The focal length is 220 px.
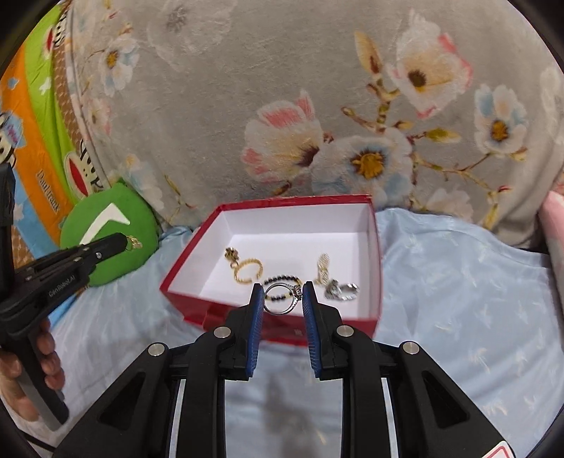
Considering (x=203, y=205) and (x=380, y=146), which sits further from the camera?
(x=203, y=205)

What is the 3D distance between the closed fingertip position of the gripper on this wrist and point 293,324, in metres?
0.132

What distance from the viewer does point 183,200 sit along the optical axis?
54.8 cm

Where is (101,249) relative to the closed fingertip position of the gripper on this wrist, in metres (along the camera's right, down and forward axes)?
(-0.154, -0.026, 0.007)

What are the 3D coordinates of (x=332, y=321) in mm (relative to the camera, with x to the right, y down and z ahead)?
(21, 36, 86)

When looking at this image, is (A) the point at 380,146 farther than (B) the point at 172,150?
No

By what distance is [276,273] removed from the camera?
401 millimetres

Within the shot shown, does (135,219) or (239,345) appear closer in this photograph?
(239,345)

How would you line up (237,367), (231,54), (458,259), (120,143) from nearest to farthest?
(237,367), (231,54), (458,259), (120,143)

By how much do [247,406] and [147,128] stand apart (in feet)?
1.897

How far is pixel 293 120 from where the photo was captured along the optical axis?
355mm

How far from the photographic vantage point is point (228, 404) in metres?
0.215

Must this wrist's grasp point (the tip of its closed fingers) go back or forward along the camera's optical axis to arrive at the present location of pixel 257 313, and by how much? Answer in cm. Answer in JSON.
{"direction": "back", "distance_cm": 3.3}

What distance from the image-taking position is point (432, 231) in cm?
36.9

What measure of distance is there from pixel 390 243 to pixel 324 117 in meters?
0.262

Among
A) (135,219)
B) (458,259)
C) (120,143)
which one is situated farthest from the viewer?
(135,219)

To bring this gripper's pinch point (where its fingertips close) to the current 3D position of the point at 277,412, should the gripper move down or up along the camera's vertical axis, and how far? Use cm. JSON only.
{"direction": "down", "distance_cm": 17.7}

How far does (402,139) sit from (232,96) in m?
0.321

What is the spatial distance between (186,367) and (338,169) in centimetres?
42.3

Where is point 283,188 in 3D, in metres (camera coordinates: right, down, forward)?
(0.000, -0.107, 0.477)

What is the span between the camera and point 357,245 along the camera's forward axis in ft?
1.333

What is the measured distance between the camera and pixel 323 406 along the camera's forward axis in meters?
0.202

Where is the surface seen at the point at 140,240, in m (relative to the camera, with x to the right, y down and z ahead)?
(-0.411, 0.011, 0.532)

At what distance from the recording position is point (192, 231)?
24.60 inches

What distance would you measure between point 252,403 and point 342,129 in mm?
450

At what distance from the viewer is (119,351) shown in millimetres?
287

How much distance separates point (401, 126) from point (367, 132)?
2.62 inches
